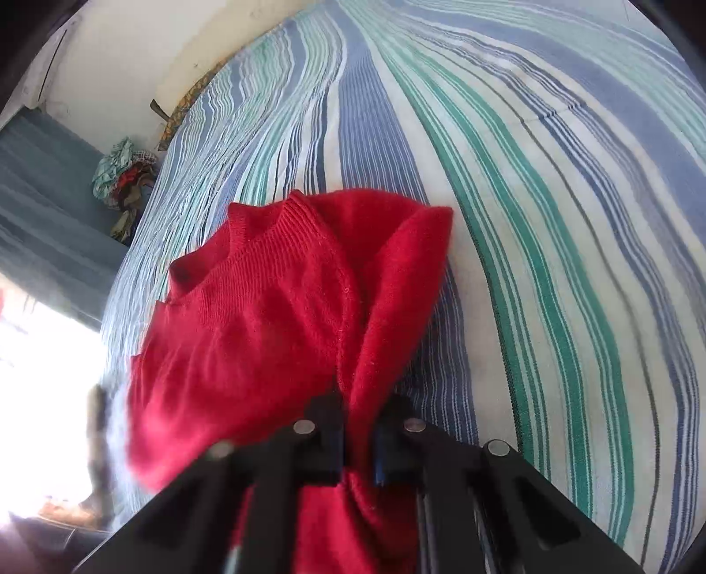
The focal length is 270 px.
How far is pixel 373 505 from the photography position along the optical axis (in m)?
0.082

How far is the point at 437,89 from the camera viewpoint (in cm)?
14.8

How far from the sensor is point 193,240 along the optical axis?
0.314m

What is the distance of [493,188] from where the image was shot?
0.110 meters

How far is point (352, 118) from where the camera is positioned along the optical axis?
0.197 m

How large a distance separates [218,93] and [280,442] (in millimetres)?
1398

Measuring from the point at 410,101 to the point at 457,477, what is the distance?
0.222m

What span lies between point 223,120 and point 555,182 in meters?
1.121

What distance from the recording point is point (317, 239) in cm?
15.1

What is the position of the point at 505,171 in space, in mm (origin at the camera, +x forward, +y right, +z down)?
(107, 73, -64)

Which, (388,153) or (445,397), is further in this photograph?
(388,153)

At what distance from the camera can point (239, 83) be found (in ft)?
2.580

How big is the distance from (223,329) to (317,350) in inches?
3.32

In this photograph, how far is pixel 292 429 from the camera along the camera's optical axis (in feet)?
0.244

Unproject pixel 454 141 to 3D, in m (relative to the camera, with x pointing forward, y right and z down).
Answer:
(0.128, 0.056, -0.091)

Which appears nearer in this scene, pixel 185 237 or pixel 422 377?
pixel 422 377

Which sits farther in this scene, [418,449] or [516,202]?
[516,202]
